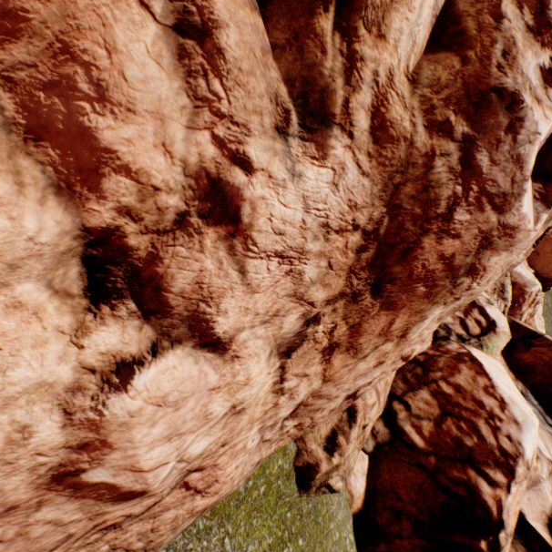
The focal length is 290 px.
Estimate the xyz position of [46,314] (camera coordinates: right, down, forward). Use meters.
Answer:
(-1.10, 0.19, 1.40)

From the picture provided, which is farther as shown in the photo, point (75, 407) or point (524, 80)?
point (524, 80)

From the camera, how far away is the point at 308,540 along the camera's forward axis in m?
3.77

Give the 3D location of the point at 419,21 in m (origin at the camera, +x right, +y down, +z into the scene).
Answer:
(0.90, -1.60, 1.84)

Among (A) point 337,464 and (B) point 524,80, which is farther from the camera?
(A) point 337,464

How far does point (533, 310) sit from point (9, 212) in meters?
18.4

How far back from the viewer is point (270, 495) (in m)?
3.52

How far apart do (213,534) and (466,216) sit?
3851 millimetres

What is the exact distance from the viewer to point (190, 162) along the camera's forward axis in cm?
152

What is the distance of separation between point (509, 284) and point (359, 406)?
10.5m

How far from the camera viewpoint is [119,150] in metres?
1.42

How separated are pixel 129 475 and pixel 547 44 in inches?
158

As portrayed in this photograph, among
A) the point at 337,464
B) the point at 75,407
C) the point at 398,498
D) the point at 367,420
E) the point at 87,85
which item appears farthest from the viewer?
the point at 398,498

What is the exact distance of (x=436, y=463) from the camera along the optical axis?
16.4 feet

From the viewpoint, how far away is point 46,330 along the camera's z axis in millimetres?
1390

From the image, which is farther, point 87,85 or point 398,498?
point 398,498

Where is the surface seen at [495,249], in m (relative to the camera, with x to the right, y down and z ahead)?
(1.65, -0.20, 2.18)

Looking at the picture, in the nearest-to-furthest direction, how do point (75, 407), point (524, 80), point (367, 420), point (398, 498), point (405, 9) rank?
point (75, 407), point (405, 9), point (524, 80), point (367, 420), point (398, 498)

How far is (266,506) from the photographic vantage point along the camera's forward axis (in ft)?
11.4

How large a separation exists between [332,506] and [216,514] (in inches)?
79.6

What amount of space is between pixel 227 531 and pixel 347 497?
97.1 inches

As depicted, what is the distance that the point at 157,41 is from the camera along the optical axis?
136cm

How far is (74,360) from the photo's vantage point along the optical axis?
56.9 inches
